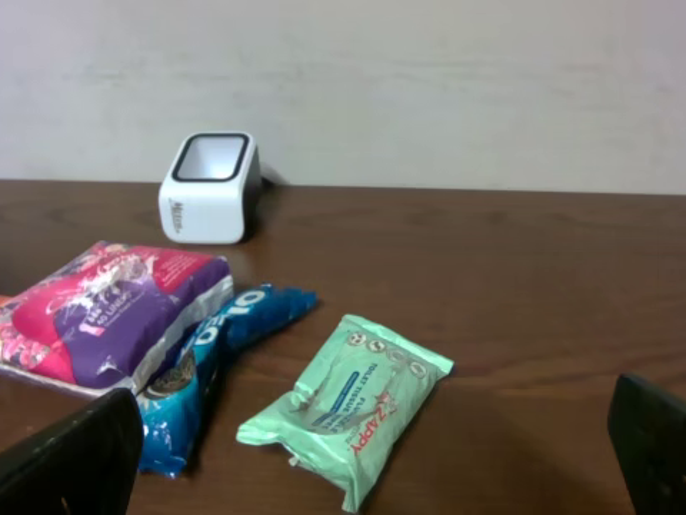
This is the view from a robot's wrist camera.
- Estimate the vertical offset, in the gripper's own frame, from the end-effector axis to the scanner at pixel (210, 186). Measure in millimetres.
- Down: 59 mm
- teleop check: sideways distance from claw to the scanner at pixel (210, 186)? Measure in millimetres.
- Left: 159 mm
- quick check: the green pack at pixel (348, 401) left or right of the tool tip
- Left
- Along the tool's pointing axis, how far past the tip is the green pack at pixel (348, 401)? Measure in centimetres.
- 13.9 cm
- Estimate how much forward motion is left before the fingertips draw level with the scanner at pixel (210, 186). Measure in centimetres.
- 38.0 cm
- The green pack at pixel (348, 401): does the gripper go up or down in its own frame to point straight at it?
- Down
